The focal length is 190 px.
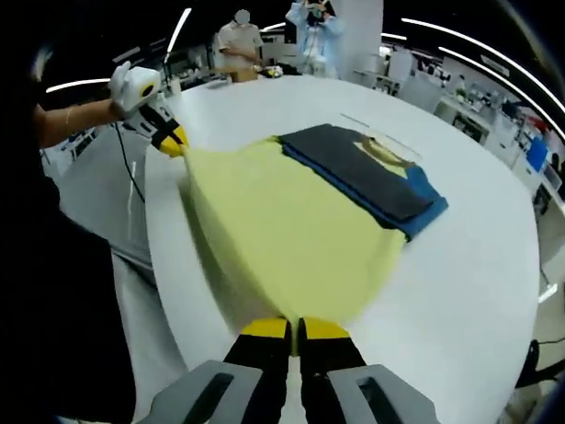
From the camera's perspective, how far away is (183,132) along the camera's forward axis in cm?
28.6

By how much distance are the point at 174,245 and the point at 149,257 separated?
0.05 meters

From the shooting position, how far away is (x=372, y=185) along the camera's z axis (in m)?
0.28

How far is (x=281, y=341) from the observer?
77 mm

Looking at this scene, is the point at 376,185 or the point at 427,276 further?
the point at 376,185

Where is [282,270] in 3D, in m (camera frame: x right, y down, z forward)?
(0.000, 0.059, 0.189)

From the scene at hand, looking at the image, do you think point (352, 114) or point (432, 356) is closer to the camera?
point (432, 356)

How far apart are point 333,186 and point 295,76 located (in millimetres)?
1304

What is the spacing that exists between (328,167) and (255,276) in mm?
237

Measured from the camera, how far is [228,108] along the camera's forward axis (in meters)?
0.64

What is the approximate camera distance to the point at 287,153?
354mm

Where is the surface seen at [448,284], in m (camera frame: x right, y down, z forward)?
(0.208, 0.087, 0.165)

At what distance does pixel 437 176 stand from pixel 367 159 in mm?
174

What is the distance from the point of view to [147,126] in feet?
0.78

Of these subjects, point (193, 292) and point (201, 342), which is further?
point (193, 292)

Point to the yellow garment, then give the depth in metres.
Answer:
(281, 230), 0.224 metres

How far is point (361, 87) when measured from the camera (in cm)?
91.5

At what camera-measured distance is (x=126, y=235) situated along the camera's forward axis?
228 millimetres
